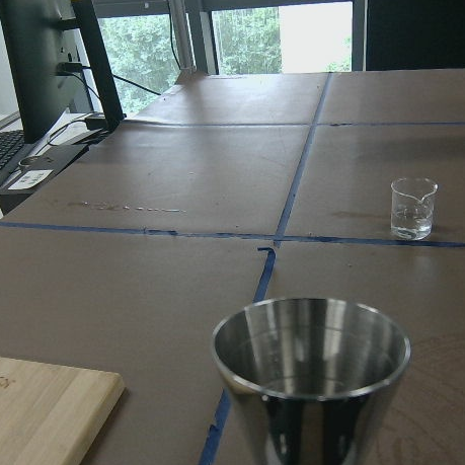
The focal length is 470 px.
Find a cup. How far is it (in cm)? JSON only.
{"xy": [413, 216], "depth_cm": 53.4}
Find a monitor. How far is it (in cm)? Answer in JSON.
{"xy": [40, 25], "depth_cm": 85.0}
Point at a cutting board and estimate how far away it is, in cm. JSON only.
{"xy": [37, 413], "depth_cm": 35.2}
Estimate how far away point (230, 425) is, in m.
0.353
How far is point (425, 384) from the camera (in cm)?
37.1
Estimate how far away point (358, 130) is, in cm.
85.1
